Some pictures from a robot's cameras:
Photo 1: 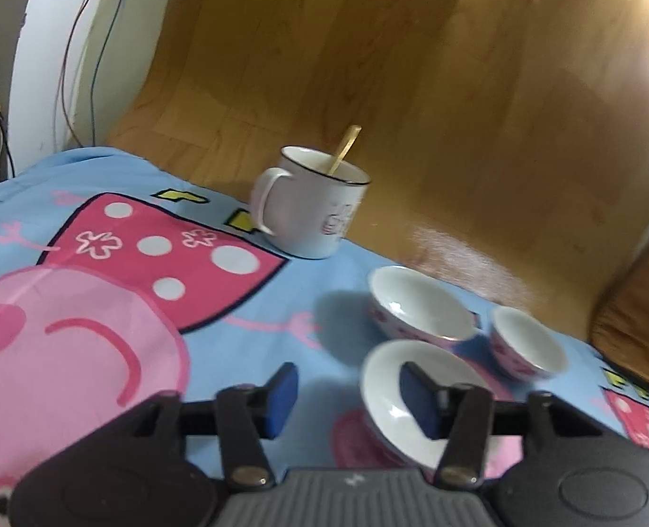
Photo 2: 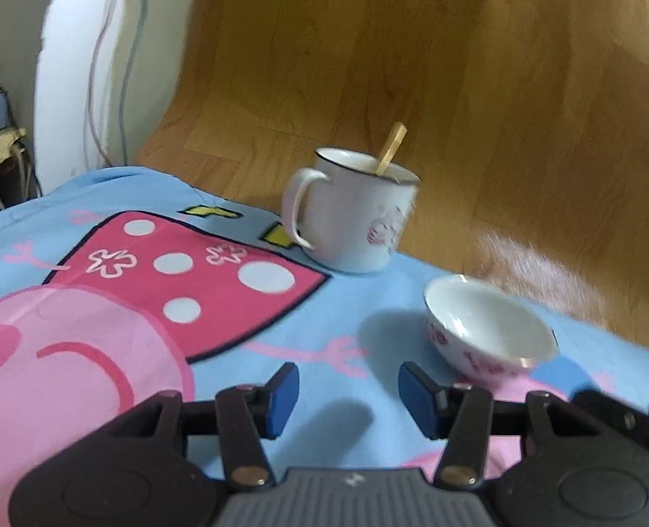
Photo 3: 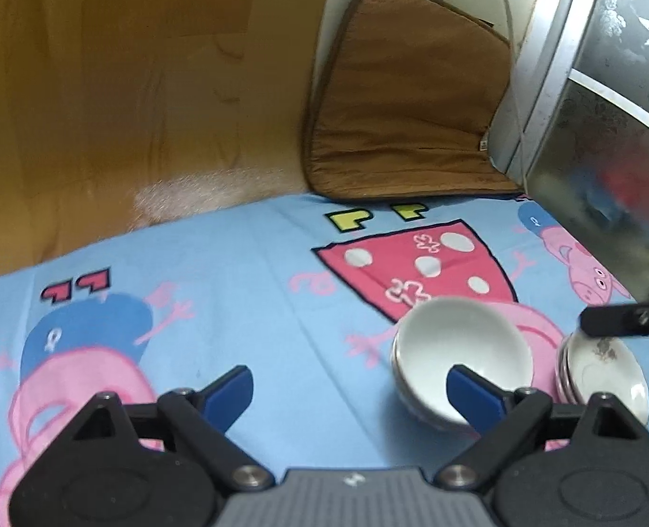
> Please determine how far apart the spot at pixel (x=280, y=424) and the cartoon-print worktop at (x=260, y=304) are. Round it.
10cm.
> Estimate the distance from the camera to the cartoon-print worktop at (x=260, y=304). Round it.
28cm.
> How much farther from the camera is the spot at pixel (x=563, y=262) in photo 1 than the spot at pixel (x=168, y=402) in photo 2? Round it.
34cm.
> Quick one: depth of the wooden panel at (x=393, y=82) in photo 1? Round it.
37cm.
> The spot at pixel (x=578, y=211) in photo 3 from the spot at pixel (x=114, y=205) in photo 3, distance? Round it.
76cm.
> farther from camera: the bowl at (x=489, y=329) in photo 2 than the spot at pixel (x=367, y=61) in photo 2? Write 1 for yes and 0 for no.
0
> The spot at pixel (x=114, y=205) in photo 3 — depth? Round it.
35cm.
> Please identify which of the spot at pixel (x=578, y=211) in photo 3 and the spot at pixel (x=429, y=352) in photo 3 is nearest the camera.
The spot at pixel (x=429, y=352) in photo 3.
